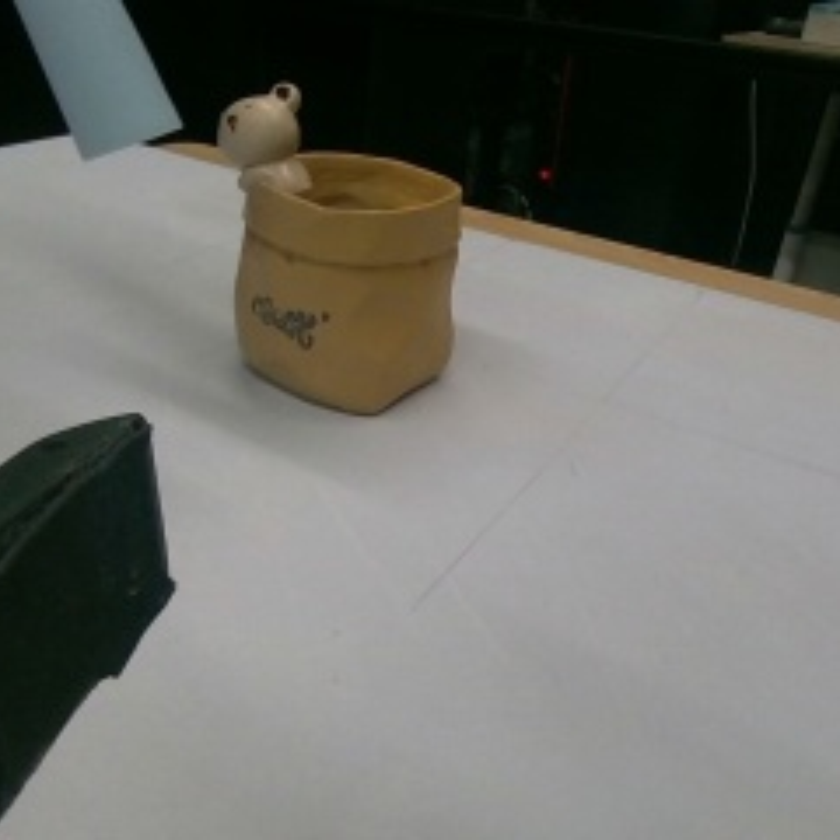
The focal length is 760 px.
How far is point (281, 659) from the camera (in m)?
0.185
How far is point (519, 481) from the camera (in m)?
0.255
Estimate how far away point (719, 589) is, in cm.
21.8
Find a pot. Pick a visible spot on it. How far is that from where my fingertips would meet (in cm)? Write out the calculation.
Where the fingertips would meet: at (531, 464), depth ≈ 11.2 cm
Pot: at (348, 278), depth ≈ 25.3 cm
Forward = object depth - fingertip depth = 25.3 - 11.2 = 14.1 cm
Right of the fingertips ≈ -5.0 cm
Down from the fingertips ≈ -5.3 cm
Total distance = √(forward² + right² + down²) = √(14.1² + (-5.0)² + (-5.3)²) = 15.9 cm
